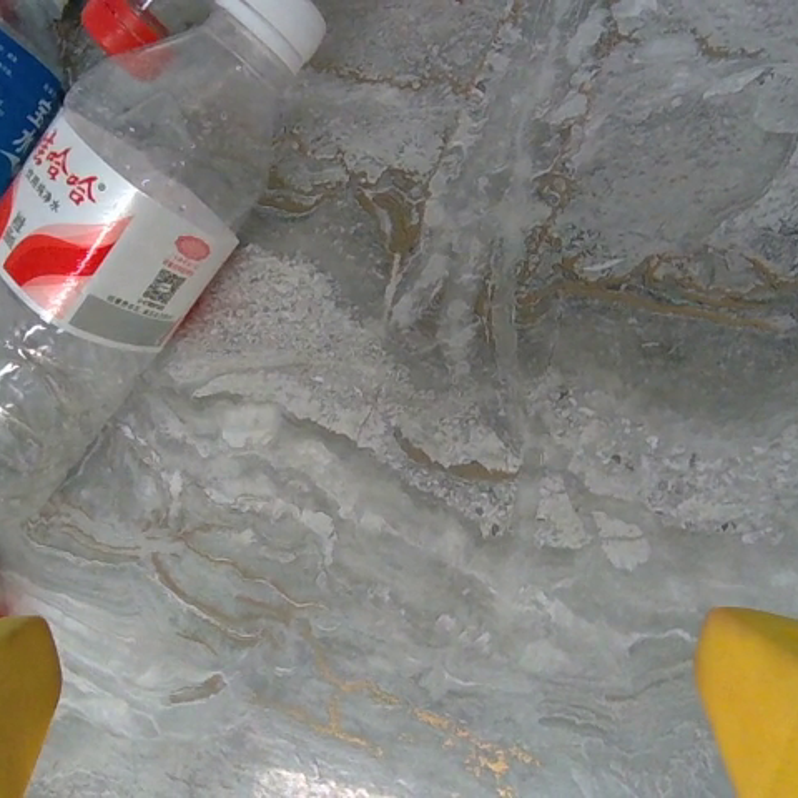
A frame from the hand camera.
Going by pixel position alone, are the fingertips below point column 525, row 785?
No.
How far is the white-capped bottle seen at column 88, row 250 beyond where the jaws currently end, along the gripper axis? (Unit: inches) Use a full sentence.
The fingertips would draw even with the white-capped bottle seen at column 88, row 250 after a forward move of 4.7 in.
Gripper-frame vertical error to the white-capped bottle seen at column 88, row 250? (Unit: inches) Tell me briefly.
Move the gripper 1.2 in up.
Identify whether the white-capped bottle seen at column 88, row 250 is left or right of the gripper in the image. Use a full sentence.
In the photo, the white-capped bottle seen at column 88, row 250 is found to the left of the gripper.
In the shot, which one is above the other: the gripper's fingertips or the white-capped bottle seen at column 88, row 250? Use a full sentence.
In the shot, the white-capped bottle seen at column 88, row 250 is above the gripper's fingertips.
